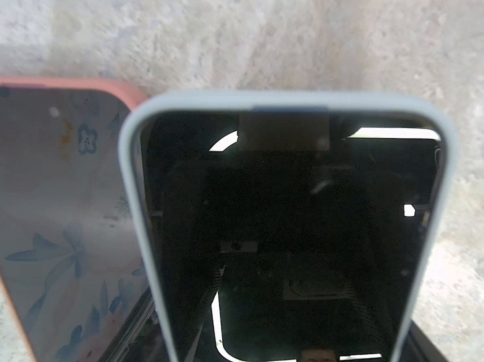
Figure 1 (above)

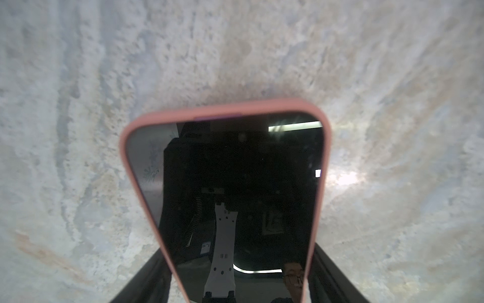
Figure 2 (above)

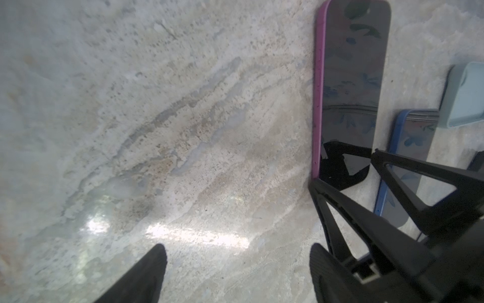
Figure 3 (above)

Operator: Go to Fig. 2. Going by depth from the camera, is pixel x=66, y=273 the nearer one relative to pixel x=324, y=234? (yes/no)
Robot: no
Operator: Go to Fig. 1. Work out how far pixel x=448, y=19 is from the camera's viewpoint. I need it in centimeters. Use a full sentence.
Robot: Seen from the camera, pixel x=448, y=19 lies at a depth of 6.9 cm.
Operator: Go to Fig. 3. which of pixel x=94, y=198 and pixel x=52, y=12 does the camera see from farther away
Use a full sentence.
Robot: Between pixel x=94, y=198 and pixel x=52, y=12, the one lying at greater depth is pixel x=94, y=198.
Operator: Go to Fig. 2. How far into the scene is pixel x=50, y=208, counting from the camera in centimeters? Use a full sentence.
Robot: Relative to the camera, pixel x=50, y=208 sits at a depth of 9.5 cm.
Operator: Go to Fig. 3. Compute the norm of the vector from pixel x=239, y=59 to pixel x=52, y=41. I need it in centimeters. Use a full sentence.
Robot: distance from pixel x=239, y=59 to pixel x=52, y=41 is roughly 9.2 cm
